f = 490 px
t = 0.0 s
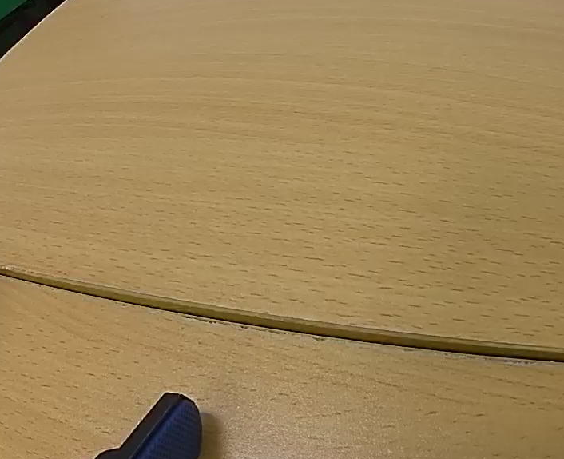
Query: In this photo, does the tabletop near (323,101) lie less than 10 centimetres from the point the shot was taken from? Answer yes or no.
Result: No.
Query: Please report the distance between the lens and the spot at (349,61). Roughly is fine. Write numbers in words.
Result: Twenty centimetres.
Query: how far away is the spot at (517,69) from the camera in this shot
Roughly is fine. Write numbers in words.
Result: Eighteen centimetres.
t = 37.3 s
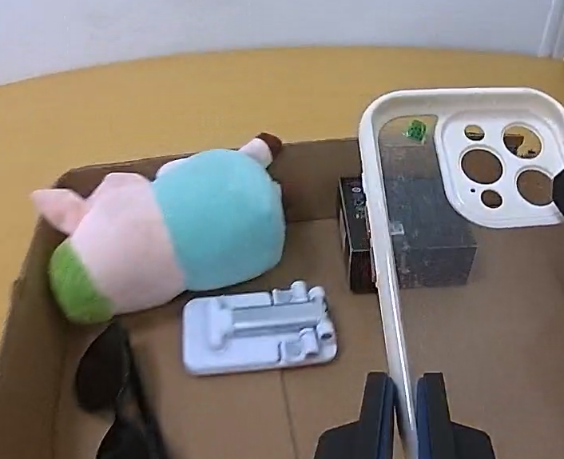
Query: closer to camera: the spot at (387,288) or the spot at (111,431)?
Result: The spot at (387,288).
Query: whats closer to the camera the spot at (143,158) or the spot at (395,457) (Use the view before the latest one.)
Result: The spot at (395,457).
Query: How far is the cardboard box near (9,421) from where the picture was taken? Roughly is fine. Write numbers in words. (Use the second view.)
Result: Twenty-three centimetres.
